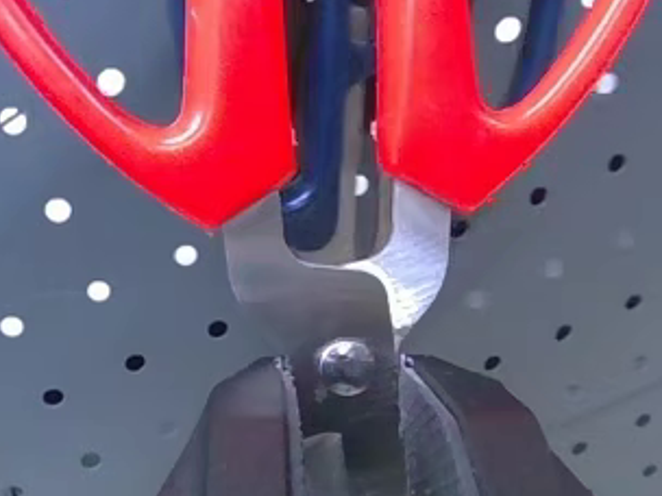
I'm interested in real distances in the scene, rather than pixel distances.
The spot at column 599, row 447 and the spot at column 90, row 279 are 18 centimeters apart.
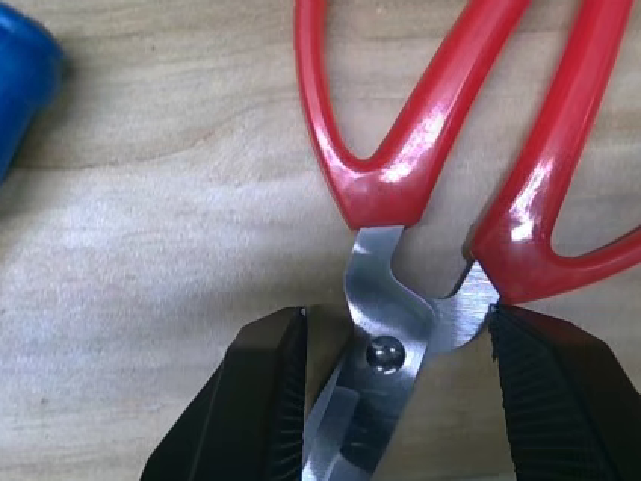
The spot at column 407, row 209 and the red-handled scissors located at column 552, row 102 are 3 centimeters apart.
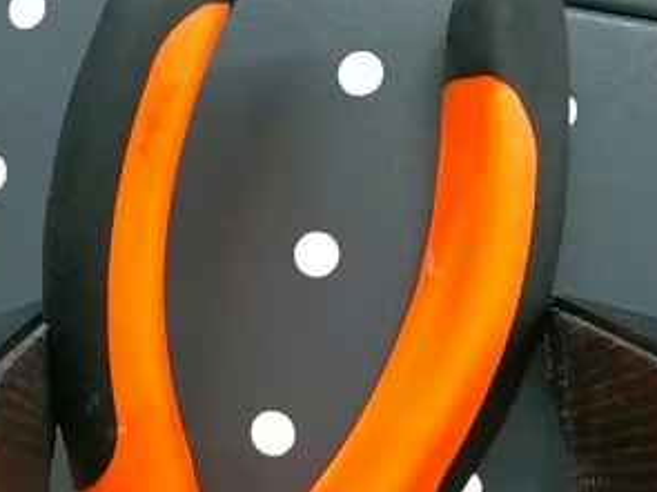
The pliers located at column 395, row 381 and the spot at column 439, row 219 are 2 centimeters apart.
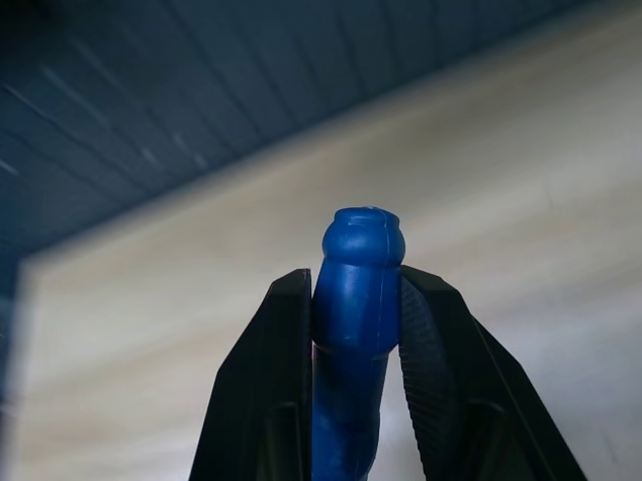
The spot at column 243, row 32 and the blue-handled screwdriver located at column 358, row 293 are 21 centimeters apart.
